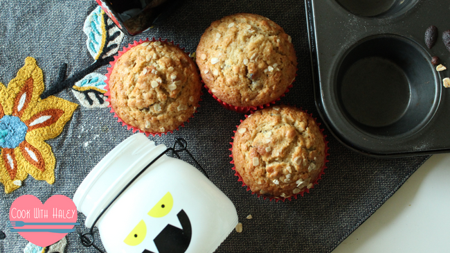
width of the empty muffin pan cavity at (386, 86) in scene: 7 centimeters
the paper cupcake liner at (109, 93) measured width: 6 centimeters
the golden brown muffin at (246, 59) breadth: 6 centimeters
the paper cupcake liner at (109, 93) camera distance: 21 centimeters
